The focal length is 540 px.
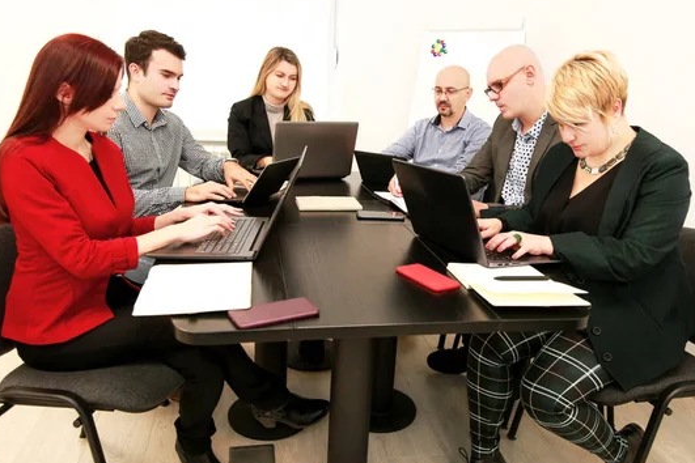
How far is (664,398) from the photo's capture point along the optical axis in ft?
4.25

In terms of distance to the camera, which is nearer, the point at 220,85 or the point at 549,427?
the point at 549,427

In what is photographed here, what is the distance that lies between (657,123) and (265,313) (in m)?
2.08

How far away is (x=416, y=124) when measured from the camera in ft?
9.36

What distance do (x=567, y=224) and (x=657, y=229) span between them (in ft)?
0.82

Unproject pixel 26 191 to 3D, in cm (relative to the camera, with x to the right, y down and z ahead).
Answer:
(-68, -8, 115)

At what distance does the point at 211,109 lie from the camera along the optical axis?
3.65 m

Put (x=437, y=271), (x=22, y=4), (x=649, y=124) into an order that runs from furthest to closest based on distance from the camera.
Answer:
(x=22, y=4)
(x=649, y=124)
(x=437, y=271)

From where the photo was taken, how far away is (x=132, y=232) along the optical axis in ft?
5.09

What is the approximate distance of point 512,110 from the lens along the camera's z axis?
6.78 ft

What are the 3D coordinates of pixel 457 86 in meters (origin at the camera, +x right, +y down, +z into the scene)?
(0.53, -0.69, 2.56)

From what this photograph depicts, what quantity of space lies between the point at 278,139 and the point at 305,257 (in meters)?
0.93

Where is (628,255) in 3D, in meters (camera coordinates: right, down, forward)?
(0.68, 0.06, 1.29)

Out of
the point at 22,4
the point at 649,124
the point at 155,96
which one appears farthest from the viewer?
the point at 22,4

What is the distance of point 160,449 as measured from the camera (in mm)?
1753

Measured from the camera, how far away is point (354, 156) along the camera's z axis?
2.55m

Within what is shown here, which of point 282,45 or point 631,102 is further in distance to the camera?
point 282,45

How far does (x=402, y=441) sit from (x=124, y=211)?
117 cm

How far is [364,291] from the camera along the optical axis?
1124mm

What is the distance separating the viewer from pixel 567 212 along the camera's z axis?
151 cm

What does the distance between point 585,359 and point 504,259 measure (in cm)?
32

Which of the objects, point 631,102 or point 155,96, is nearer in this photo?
point 155,96

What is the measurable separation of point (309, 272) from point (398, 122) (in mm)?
2848
